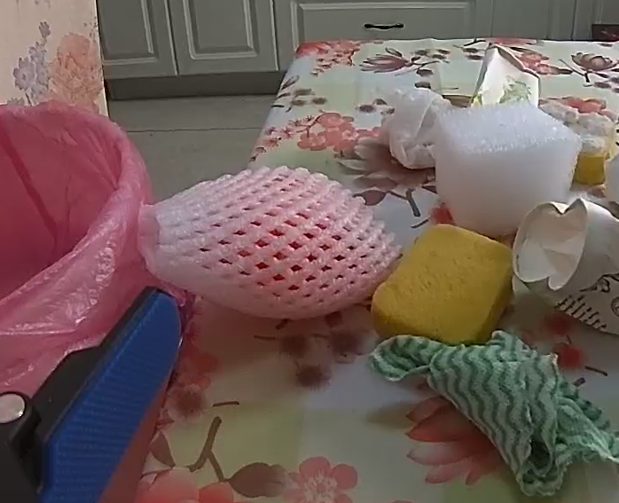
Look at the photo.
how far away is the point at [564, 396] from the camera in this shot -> around 19.2 centimeters
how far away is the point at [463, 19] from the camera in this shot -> around 161.8 centimeters
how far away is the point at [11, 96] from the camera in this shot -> around 50.7 centimeters
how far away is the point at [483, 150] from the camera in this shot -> around 26.3 centimeters
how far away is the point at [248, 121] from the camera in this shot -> around 176.4 centimeters
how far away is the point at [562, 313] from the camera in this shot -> around 25.3 centimeters
